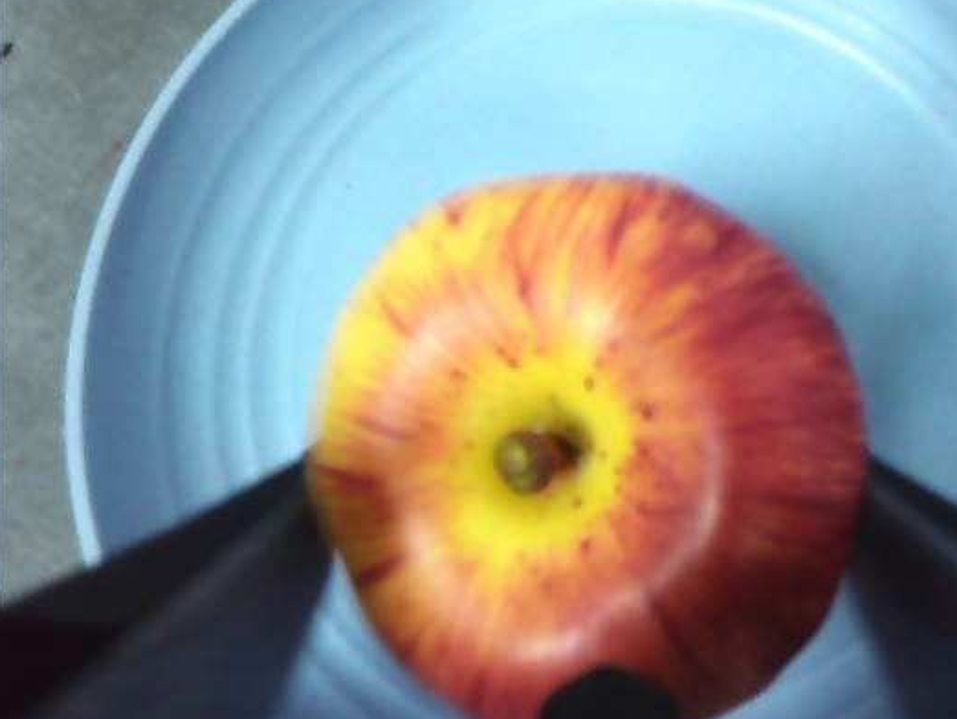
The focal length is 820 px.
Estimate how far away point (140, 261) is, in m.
0.16
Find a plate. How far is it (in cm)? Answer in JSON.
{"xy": [807, 41], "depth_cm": 17.3}
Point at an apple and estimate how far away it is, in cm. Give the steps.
Pixel: (587, 459)
Edge pixels: (311, 470), (865, 433)
Span in pixels = sqrt((865 - 311)^2 + (470 - 433)^2) = 555 px
True span: about 7.1 cm
Depth = focal length * true span / span in pixels = 820 * 7.1 / 555 = 10.5 cm
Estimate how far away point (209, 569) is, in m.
0.09
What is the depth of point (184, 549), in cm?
9.1
